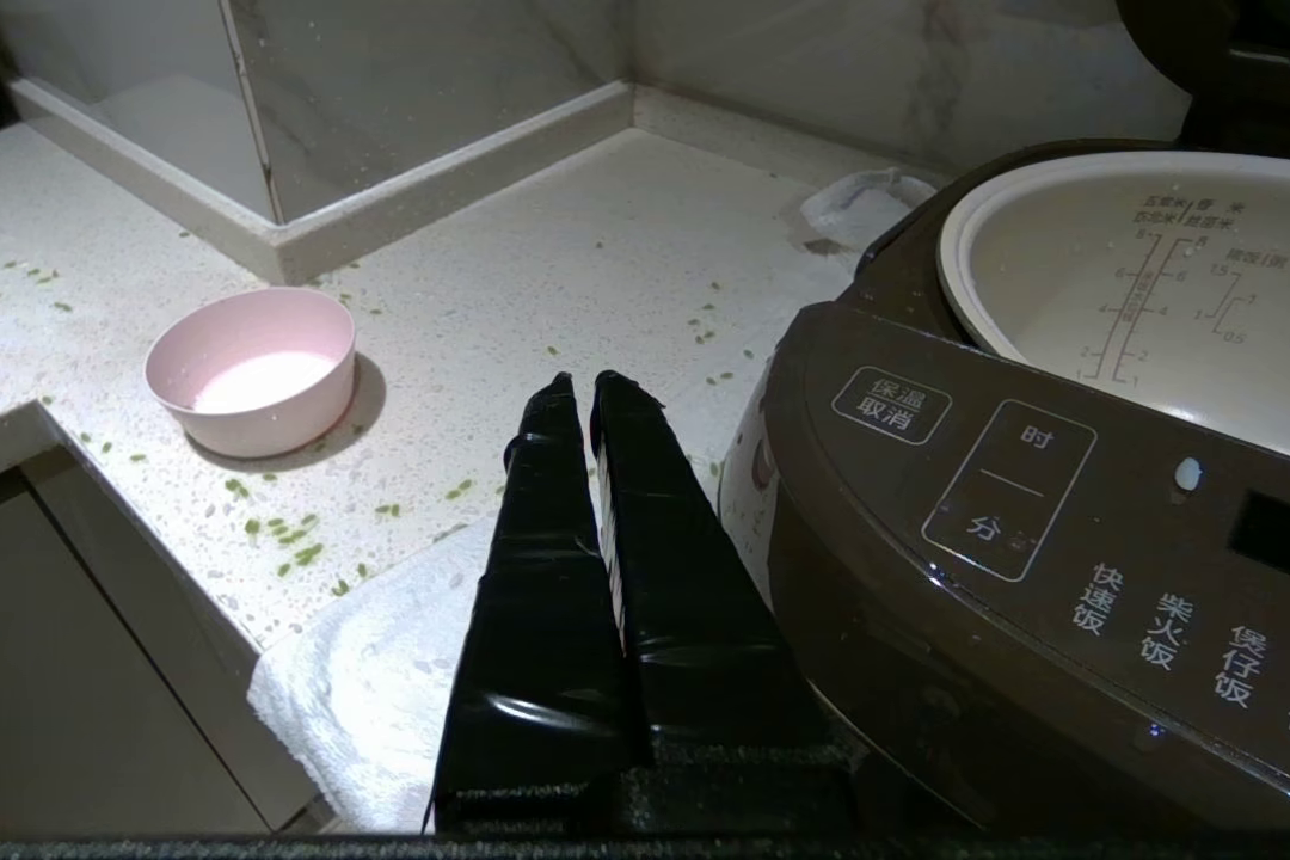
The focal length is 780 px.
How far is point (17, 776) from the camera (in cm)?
65.0
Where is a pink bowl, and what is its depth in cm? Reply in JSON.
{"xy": [249, 366], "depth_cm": 50.5}
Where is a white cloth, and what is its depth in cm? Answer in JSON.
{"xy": [355, 679], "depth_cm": 34.3}
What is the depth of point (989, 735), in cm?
14.2
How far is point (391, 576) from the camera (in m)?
0.38
